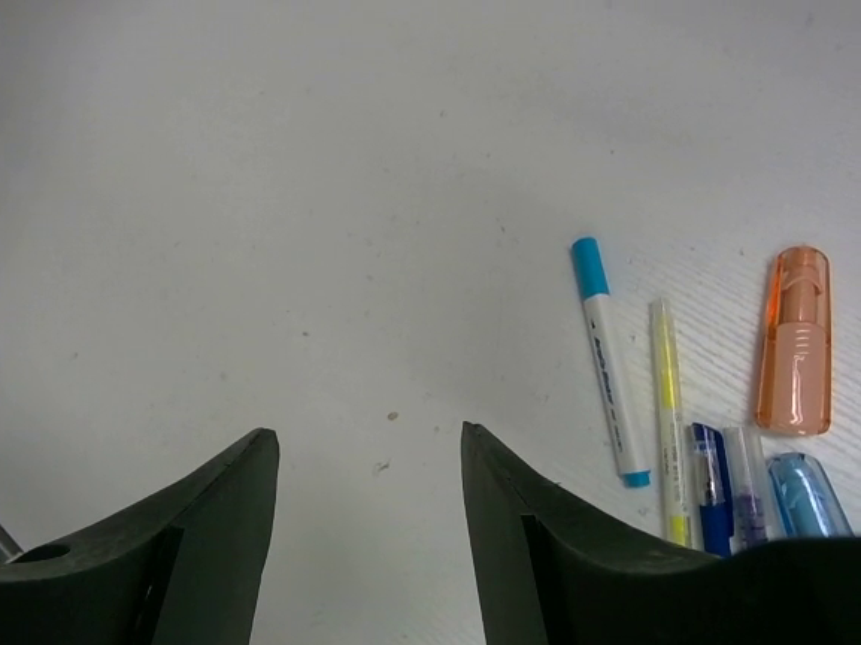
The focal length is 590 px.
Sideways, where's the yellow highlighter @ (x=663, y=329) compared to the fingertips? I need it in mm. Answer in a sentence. The sideways correction needed to align the end effector with the yellow highlighter @ (x=663, y=329) is 135 mm to the right.
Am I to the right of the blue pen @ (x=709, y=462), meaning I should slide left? No
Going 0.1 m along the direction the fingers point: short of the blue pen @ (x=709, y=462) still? No
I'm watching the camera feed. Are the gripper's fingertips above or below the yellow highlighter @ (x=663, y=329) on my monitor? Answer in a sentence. The gripper's fingertips appear below the yellow highlighter @ (x=663, y=329) in the image.
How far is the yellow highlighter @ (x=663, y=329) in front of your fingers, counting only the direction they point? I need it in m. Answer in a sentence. To be level with the yellow highlighter @ (x=663, y=329), the gripper must still advance 0.108 m.
